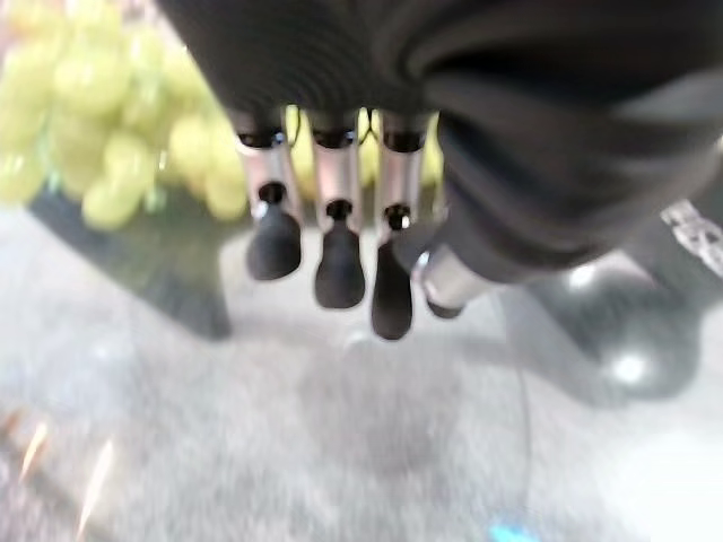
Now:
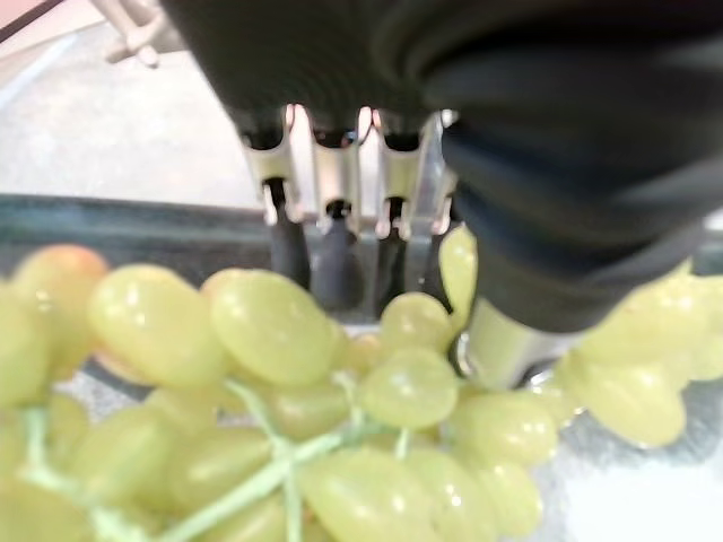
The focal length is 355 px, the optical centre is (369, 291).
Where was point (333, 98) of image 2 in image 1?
on the gripper
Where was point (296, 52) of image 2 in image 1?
on the gripper
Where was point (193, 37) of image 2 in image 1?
on the gripper
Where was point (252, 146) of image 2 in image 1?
on the gripper
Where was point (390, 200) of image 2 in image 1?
on the gripper
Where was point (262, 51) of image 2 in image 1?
on the gripper
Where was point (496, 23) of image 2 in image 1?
on the gripper
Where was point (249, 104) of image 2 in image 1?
on the gripper
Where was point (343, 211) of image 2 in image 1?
on the gripper
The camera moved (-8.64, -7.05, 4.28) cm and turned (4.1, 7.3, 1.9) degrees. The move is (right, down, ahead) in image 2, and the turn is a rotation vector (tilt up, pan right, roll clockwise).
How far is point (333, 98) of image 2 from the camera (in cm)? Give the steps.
In image 1: it moves with the camera, so can't triangulate
Estimated depth: about 8.5 cm
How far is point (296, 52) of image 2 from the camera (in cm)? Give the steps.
In image 1: it moves with the camera, so can't triangulate
Estimated depth: about 6.9 cm
